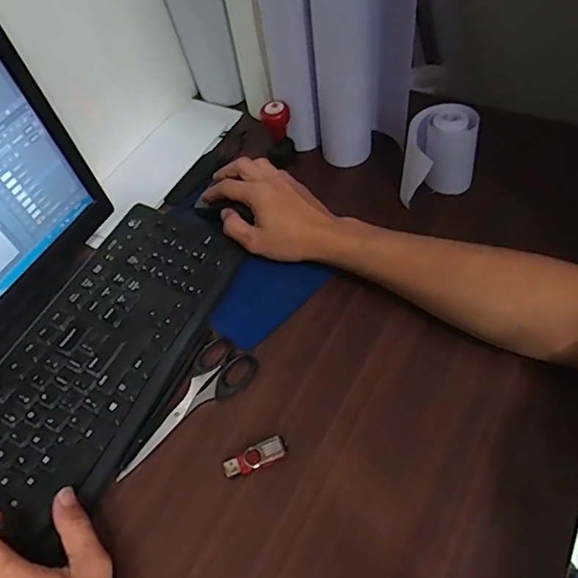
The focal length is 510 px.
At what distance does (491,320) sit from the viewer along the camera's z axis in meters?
0.45

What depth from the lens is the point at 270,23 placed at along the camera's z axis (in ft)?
1.80

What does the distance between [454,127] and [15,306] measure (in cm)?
49.5

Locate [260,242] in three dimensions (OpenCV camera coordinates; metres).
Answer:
(-0.030, -0.048, 0.532)

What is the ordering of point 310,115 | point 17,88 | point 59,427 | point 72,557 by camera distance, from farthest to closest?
point 310,115
point 59,427
point 17,88
point 72,557

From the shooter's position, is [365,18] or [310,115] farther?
[310,115]

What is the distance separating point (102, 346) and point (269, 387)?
0.546 feet

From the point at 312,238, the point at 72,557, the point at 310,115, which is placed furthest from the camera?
the point at 310,115

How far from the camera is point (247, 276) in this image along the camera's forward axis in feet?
1.77

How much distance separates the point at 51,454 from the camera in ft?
1.44

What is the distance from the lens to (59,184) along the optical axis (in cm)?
46.8

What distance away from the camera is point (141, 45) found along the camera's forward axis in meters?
0.66

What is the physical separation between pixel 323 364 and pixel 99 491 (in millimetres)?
218

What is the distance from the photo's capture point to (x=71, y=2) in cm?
61.2

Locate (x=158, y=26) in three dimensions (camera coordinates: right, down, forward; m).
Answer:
(-0.169, -0.341, 0.664)

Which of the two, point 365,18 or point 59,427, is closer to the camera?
point 59,427

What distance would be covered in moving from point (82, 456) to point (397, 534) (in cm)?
26.8

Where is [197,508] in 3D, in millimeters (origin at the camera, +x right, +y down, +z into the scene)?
(-75, 181, 421)

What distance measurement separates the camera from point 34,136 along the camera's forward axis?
0.43 m

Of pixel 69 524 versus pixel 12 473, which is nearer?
pixel 69 524

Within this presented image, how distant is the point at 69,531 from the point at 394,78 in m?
0.54

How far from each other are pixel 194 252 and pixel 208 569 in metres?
0.30

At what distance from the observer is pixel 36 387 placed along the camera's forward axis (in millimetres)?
471
